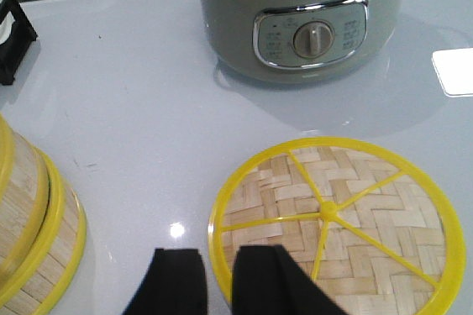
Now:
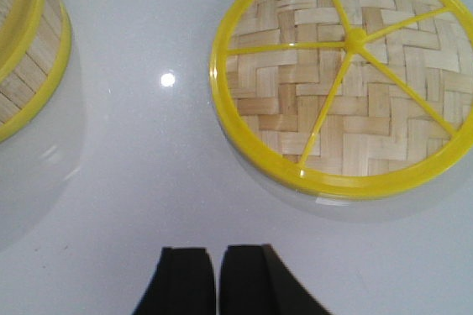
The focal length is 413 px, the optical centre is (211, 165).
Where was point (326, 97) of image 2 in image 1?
[313, 262]
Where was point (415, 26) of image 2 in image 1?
[378, 191]
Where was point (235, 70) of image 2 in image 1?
[230, 244]
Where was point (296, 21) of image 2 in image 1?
[276, 197]
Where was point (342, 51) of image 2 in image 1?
[319, 220]
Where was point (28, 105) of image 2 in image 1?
[47, 298]
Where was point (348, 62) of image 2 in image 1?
[326, 229]
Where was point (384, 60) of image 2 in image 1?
[357, 225]
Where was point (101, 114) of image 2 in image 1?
[113, 298]
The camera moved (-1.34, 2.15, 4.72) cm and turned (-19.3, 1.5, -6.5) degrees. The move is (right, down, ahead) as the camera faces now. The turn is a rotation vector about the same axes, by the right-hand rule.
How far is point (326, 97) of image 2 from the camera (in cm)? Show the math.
Match in image 1: (313, 262)
Lens distortion: small
With the camera's turn undone = (313, 262) rotated by (19.3, -1.5, 6.5) degrees = (296, 131)
Parallax in y = 131 - 97 = 34 px
Pixels from centre = 131 - 165 = -34 px
Depth = (focal length · move down - pixels from centre · move ahead) / parallax = (413 · 2.15 - (-34) · 4.72) / 34 = (887.95 - (-160.48)) / 34 = 1048.43 / 34 = 30.8 cm
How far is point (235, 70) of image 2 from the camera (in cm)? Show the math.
Match in image 1: (230, 244)
Lens distortion: small
With the camera's turn undone = (230, 244) rotated by (19.3, -1.5, 6.5) degrees = (218, 105)
Parallax in y = 105 - 70 = 35 px
Pixels from centre = 105 - 165 = -60 px
Depth = (focal length · move down - pixels from centre · move ahead) / parallax = (413 · 2.15 - (-60) · 4.72) / 35 = (887.95 - (-283.2)) / 35 = 1171.15 / 35 = 33.5 cm
